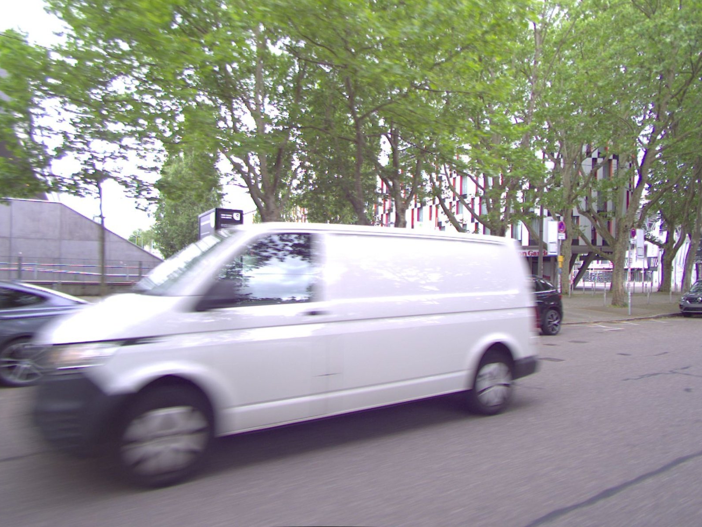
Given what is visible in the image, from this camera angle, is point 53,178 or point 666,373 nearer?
point 666,373

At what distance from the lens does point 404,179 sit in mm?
24502

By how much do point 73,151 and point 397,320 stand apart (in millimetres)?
18443

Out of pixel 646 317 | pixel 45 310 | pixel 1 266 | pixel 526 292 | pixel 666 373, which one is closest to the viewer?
pixel 526 292

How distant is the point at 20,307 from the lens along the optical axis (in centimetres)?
581

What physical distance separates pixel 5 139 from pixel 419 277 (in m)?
17.8

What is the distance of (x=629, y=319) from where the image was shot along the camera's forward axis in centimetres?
1587

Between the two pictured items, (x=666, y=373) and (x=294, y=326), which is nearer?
(x=294, y=326)

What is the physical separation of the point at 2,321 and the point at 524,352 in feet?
22.2

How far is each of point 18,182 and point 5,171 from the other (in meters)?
2.86

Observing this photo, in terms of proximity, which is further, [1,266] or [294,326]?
[1,266]

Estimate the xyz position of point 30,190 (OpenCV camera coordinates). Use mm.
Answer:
(-12410, -2703, 16081)

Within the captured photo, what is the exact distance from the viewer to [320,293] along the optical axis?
4036 millimetres

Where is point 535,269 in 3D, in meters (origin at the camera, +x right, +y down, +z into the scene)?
(2.24, 0.07, 5.40)

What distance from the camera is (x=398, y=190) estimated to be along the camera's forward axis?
77.2 ft

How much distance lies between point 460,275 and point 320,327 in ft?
5.85

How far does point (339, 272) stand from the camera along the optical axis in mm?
4141

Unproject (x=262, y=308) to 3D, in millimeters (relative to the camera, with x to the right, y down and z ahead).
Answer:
(-700, 344, 3386)

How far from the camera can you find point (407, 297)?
13.7 feet

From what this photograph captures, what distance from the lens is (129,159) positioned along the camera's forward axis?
15513mm

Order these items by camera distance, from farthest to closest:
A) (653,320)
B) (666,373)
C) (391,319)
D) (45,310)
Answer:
(653,320), (666,373), (45,310), (391,319)

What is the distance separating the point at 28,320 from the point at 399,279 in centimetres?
528

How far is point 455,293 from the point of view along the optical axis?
4.53m
